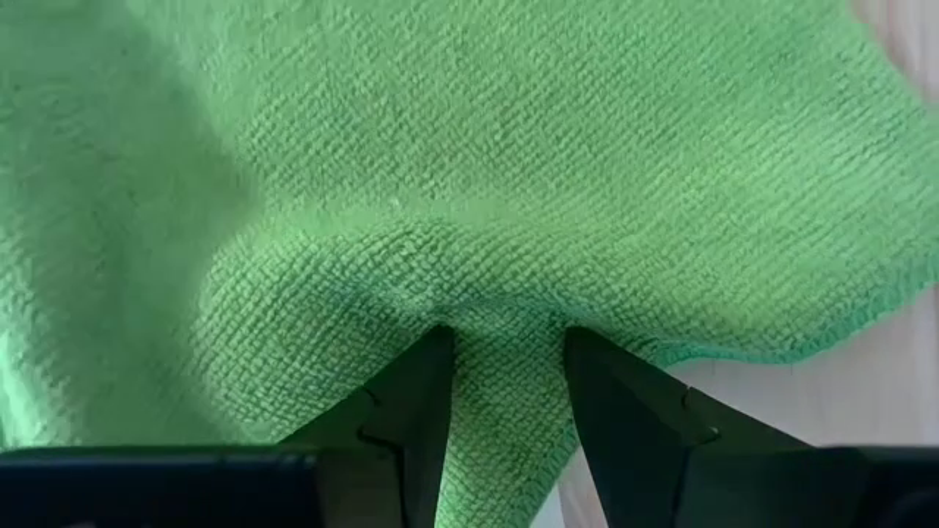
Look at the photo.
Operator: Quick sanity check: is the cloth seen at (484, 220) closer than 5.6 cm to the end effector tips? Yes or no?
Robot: Yes
